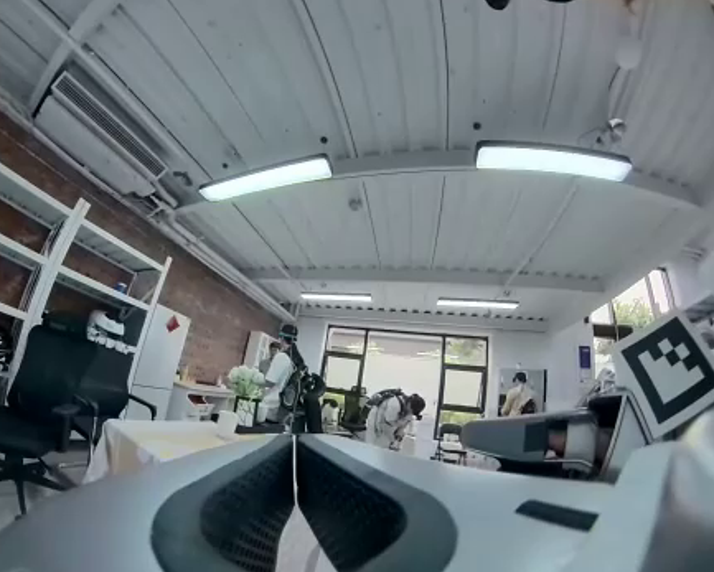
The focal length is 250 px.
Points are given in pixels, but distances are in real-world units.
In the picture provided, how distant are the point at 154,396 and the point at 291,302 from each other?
3793mm

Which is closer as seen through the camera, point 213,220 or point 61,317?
point 61,317

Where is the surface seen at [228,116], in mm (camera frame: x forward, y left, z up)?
(1643, 939, 1407)

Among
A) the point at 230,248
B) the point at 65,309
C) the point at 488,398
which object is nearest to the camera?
the point at 65,309

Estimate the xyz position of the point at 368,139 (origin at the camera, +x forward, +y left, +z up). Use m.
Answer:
(1.906, -0.131, 1.166)

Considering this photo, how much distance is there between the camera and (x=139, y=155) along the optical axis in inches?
61.73

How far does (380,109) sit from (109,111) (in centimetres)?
209.5

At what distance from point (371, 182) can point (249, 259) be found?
8.150 ft

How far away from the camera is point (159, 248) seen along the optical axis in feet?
8.171

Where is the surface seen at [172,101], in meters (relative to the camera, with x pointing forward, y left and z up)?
(1.420, 1.349, 1.558)

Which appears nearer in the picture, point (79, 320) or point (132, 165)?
point (79, 320)

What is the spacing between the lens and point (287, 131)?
71.98 inches

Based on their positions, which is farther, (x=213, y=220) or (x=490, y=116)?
(x=213, y=220)

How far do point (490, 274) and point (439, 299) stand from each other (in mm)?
796

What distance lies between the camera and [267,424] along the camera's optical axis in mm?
1049

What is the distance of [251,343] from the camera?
4253 mm

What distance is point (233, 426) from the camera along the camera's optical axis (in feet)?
2.453

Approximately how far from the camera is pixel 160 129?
4.874 feet

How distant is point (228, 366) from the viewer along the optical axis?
3704mm

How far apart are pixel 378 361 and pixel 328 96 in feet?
15.106

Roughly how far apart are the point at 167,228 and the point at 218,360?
2238 millimetres

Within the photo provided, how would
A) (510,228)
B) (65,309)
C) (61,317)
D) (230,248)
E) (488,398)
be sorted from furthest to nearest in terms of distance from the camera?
(488,398), (230,248), (510,228), (65,309), (61,317)

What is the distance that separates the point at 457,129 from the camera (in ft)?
5.762
